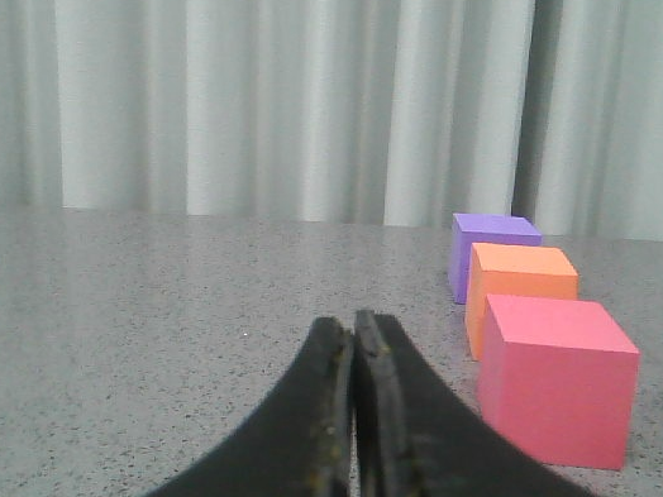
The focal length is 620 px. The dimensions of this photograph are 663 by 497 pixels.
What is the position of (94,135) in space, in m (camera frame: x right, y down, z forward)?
(-0.269, -0.128, 0.713)

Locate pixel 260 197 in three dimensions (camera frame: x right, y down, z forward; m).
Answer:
(-0.086, -0.061, 0.748)

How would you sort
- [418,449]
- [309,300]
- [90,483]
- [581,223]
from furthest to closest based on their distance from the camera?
1. [581,223]
2. [309,300]
3. [90,483]
4. [418,449]

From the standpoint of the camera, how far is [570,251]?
0.648 m

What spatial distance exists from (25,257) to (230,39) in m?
0.311

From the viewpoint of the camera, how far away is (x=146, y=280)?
51.6 centimetres

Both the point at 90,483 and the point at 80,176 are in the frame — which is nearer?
the point at 90,483

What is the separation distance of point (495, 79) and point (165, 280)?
413 mm

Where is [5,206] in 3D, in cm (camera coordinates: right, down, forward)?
(-37.6, -4.9, 73.4)

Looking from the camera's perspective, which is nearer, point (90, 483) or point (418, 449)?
point (418, 449)

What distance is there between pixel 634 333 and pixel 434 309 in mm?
143

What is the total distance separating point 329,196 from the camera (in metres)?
0.721

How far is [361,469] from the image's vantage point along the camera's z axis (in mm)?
110

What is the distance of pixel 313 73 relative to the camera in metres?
0.674

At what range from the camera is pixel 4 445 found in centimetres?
30.0

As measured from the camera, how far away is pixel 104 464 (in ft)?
0.947

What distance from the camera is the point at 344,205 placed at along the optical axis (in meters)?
0.737

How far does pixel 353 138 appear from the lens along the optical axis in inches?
28.24

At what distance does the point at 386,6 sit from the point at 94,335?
46.5cm

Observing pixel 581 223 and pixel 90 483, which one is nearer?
pixel 90 483

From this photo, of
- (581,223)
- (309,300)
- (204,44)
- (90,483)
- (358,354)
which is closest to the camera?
(358,354)

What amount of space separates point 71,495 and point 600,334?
24.4cm

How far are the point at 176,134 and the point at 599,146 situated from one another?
0.488m
